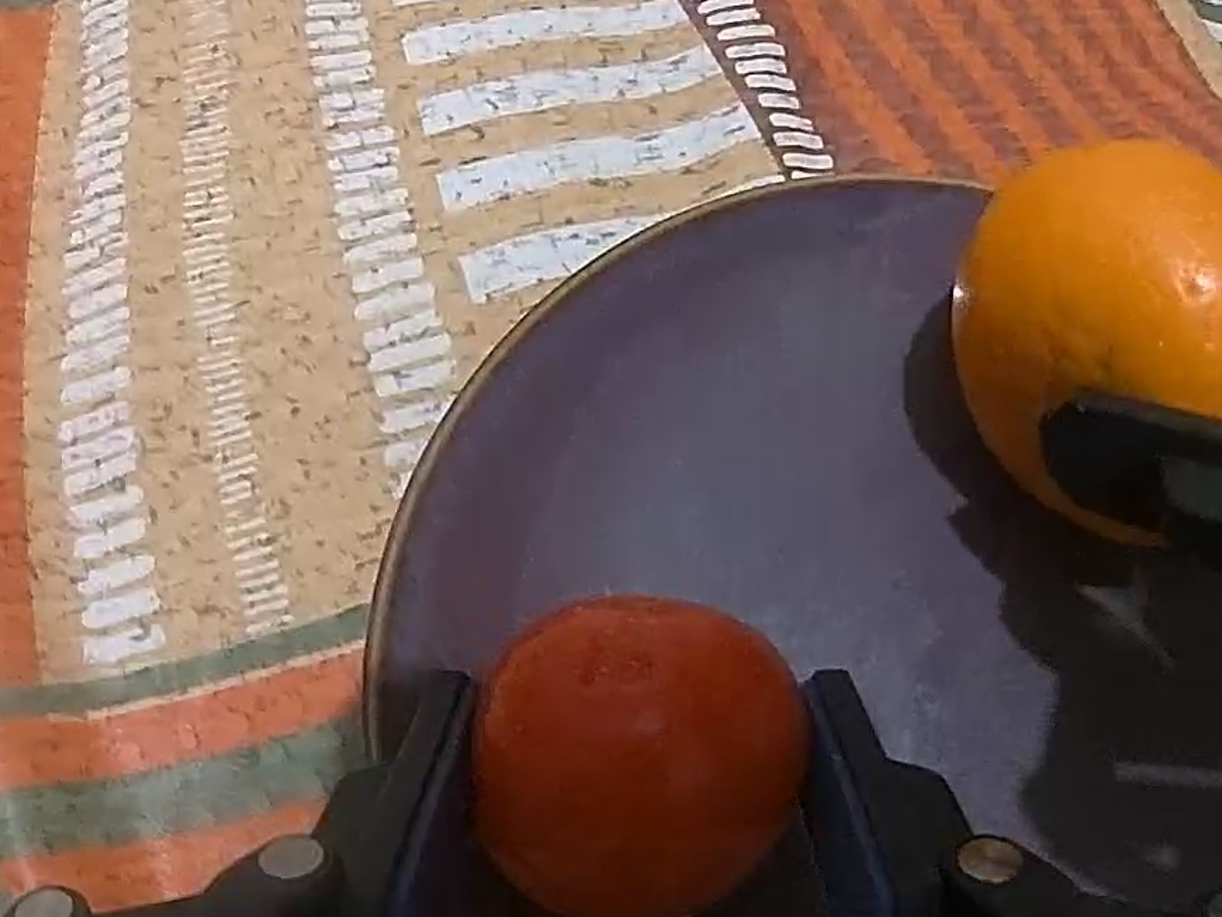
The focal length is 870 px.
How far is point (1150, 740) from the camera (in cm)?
13.1
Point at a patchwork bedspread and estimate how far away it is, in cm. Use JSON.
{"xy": [186, 135], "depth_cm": 17.2}
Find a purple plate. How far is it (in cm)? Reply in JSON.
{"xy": [731, 422], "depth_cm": 15.0}
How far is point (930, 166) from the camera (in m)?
0.195
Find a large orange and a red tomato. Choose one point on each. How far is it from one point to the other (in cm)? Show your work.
Large orange: pixel (1122, 263), depth ≈ 10.5 cm
Red tomato: pixel (639, 746), depth ≈ 9.1 cm
Offset in the image plane ≈ 8.9 cm
Depth offset = 10.5 - 9.1 = 1.4 cm
Total distance = sqrt(offset in the image plane^2 + depth offset^2) = sqrt(8.9^2 + 1.4^2) = 9.0 cm
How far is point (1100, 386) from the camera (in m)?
0.109
